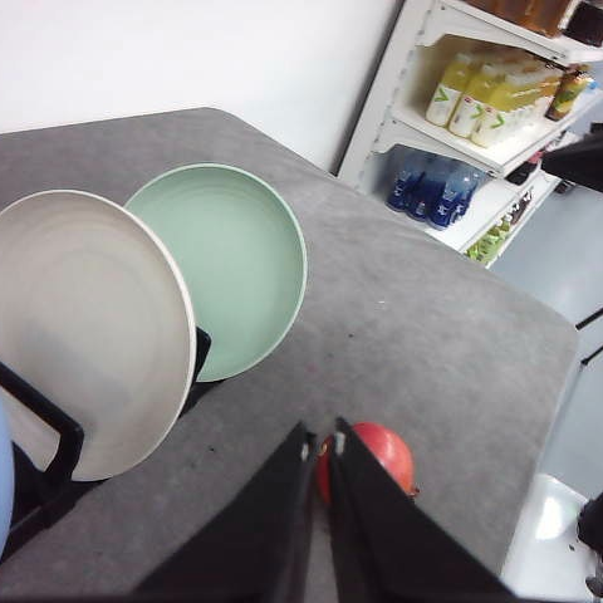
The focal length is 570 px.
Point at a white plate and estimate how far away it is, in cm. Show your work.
Position in the image: (73, 294)
Opposite edges: (6, 210), (169, 430)
Span in pixels = √((169 - 6)² + (430 - 210)²) = 274 px
Real span ≈ 19.9 cm
Depth = focal length × real span / span in pixels = 570 × 19.9 / 274 = 41.4 cm
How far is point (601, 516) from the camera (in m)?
0.55
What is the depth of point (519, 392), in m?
0.72
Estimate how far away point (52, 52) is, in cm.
78.1
